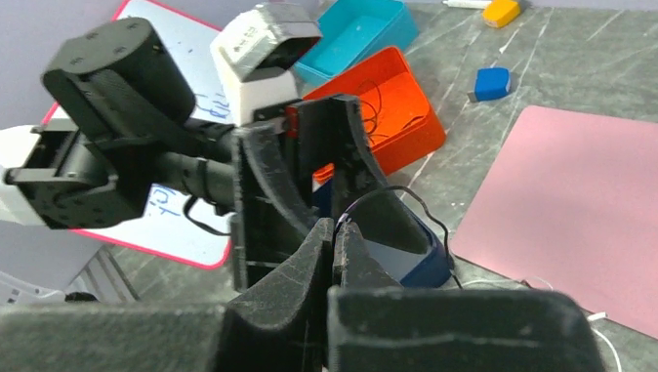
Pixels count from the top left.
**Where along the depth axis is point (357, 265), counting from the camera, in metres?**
0.097

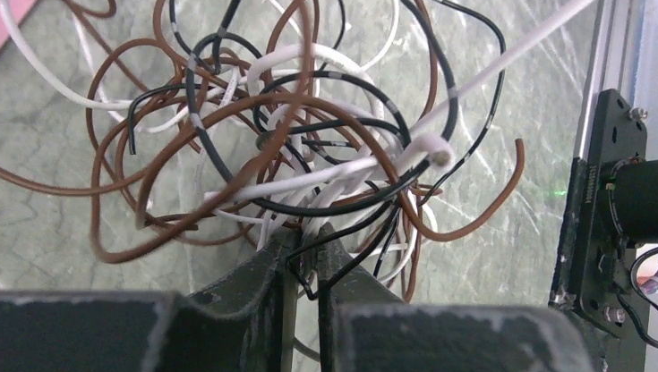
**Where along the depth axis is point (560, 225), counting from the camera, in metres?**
0.282

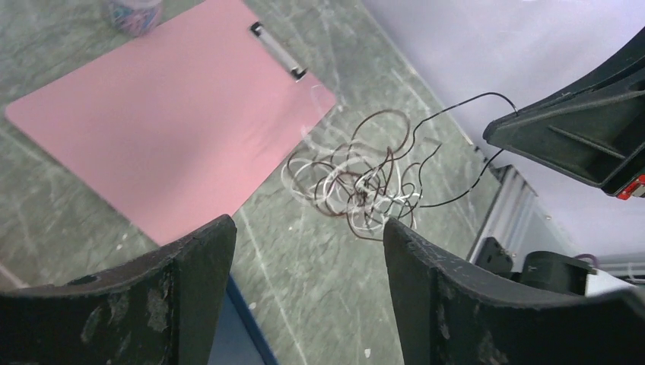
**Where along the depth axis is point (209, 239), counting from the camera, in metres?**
0.116

